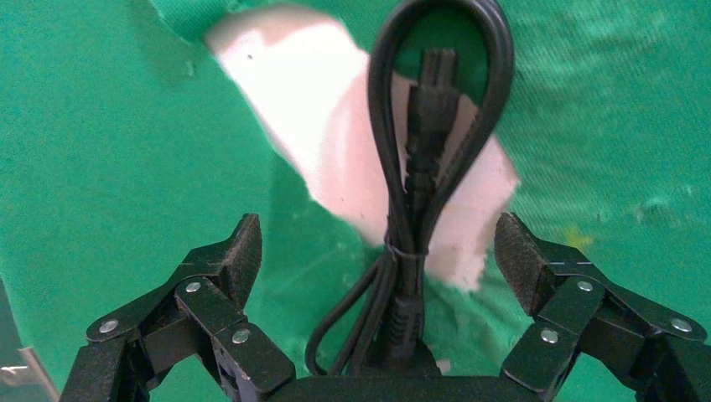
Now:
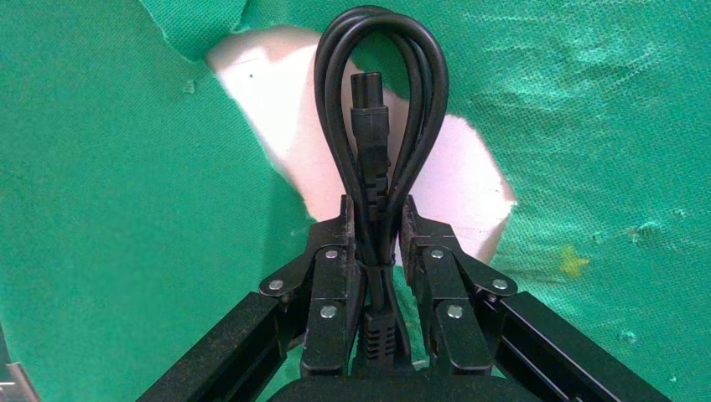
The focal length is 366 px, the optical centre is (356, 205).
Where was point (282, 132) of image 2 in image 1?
[283, 113]
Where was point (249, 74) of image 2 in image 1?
[248, 54]
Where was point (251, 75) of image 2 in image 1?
[251, 56]
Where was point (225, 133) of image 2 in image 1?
[225, 115]
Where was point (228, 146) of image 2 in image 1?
[228, 129]
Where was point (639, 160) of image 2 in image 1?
[645, 136]
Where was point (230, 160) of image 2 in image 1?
[231, 143]
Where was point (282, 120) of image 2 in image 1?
[283, 100]
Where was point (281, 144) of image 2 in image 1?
[282, 125]
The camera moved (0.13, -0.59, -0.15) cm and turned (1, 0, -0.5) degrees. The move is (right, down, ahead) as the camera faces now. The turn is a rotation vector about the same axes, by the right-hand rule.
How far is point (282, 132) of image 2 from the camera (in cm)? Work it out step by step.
Match in image 1: (283, 113)
Lens distortion: small
Corrected for the turn = (283, 113) rotated by (-1, 0, 0.5) degrees = (284, 119)
Parallax in y = 119 - 132 = -13 px
Pixels from centre = 119 - 205 = -86 px
Depth = (focal length * move down - pixels from centre * move ahead) / parallax = (366 * (-0.59) - (-86) * (-0.15)) / (-13) = (-215.94 - 12.9) / (-13) = -228.84 / (-13) = 17.6 cm
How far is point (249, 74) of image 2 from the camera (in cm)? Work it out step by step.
Match in image 1: (248, 54)
Lens distortion: small
Corrected for the turn = (248, 54) rotated by (-1, 0, 0.5) degrees = (250, 60)
Parallax in y = 60 - 74 = -14 px
Pixels from centre = 60 - 205 = -145 px
Depth = (focal length * move down - pixels from centre * move ahead) / parallax = (366 * (-0.59) - (-145) * (-0.15)) / (-14) = (-215.94 - 21.75) / (-14) = -237.69 / (-14) = 17.0 cm
